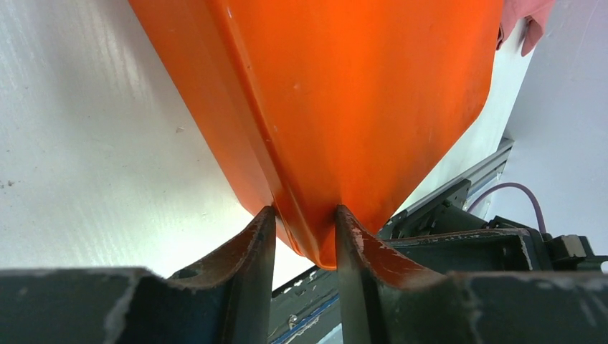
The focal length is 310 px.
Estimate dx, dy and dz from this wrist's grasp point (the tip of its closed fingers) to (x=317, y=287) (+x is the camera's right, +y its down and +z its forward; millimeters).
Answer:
(11, 91, 149)

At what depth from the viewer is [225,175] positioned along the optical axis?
17.5 cm

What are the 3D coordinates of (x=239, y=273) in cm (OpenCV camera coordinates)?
(-1.6, 2.3, 7.2)

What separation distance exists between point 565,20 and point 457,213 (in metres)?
0.388

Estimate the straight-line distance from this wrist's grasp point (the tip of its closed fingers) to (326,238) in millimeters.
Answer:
16

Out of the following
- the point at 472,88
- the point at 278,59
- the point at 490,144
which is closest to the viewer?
the point at 278,59

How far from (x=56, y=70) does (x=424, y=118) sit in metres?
0.174

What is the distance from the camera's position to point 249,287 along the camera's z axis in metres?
0.072

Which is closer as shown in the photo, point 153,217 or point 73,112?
point 73,112

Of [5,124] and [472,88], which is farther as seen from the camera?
[472,88]

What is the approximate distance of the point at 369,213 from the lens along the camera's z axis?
0.545 ft

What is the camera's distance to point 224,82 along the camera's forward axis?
0.333 feet

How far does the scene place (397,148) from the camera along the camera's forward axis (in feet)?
0.552

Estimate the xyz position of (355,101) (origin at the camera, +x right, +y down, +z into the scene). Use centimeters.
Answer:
(2.0, -3.0, 13.0)

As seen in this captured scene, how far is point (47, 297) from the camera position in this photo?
32mm

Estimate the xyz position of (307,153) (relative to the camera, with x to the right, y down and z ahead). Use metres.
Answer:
(0.000, -0.008, 0.121)

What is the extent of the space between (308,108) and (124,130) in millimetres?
80

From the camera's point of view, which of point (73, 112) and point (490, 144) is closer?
point (73, 112)

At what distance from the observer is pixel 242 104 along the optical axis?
0.338 feet

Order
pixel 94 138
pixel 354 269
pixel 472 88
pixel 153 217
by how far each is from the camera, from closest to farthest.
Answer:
pixel 354 269, pixel 94 138, pixel 153 217, pixel 472 88

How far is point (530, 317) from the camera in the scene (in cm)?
3.1

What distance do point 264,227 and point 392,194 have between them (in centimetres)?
9.2

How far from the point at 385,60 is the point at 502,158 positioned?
57.0cm

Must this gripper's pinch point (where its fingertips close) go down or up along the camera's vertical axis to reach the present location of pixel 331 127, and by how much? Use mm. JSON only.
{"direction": "up", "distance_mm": 37}

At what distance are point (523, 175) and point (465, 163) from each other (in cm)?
25.6

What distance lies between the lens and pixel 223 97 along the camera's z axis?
110mm

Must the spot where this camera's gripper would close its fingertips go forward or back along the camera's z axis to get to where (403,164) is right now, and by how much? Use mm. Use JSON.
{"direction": "forward", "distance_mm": 29}
